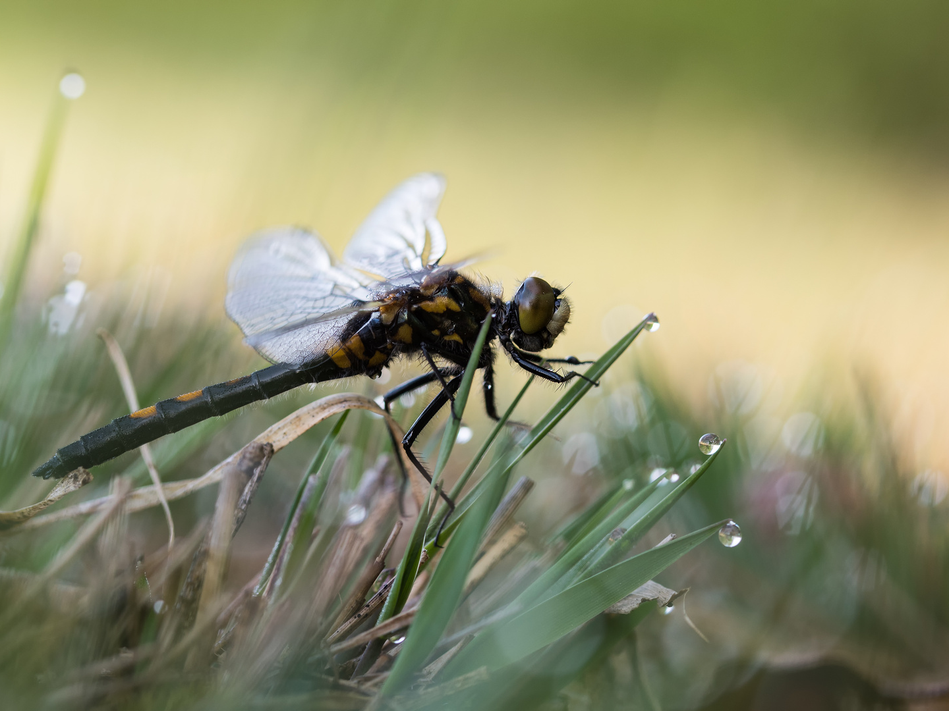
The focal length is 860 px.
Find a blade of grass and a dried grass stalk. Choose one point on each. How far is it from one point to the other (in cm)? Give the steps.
Blade of grass: at (426, 507), depth ≈ 5.1 cm
Dried grass stalk: at (269, 438), depth ≈ 5.6 cm
Difference in the image plane ≈ 1.1 cm
Depth difference = 5.6 - 5.1 = 0.5 cm
Distance = √(difference in the image plane² + depth difference²) = √(1.1² + 0.5²) = 1.2 cm
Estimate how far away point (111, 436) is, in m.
0.068
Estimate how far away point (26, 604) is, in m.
0.044
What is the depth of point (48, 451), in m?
0.061
